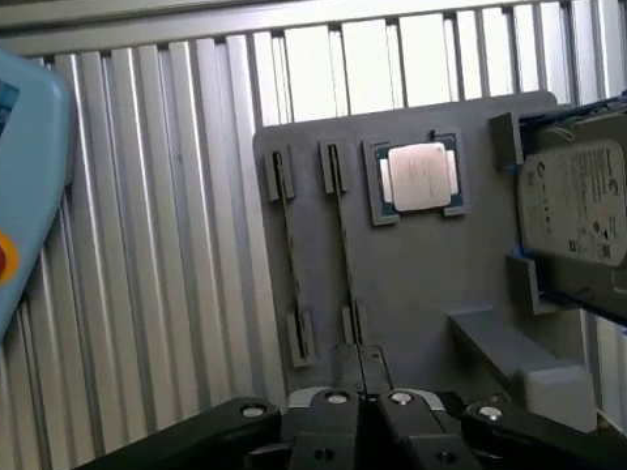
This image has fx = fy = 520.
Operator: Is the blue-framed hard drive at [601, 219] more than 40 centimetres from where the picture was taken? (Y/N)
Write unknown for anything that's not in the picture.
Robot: N
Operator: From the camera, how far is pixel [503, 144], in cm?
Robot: 32.8
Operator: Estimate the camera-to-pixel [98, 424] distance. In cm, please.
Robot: 37.4
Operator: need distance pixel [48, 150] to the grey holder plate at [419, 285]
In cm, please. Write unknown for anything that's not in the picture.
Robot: 25.8
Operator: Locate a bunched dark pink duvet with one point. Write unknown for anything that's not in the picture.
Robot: unknown
